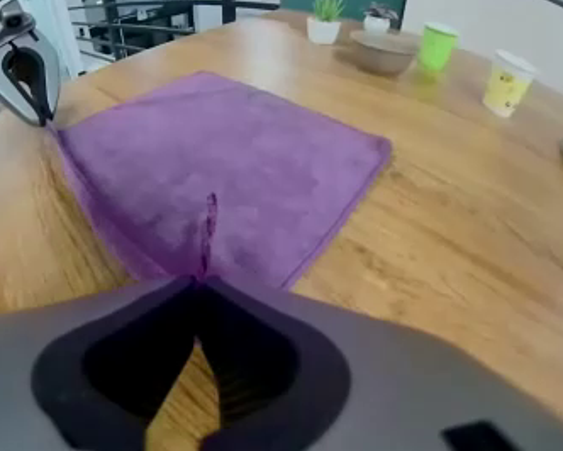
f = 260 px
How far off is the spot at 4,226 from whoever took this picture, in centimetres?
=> 14.1 centimetres
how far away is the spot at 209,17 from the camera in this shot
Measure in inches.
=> 139.4 inches
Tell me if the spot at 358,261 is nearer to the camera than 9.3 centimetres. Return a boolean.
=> false
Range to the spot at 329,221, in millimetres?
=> 196 millimetres
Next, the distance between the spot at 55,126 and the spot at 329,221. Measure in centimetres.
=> 33.7 centimetres
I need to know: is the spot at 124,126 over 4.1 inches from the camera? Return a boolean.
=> true
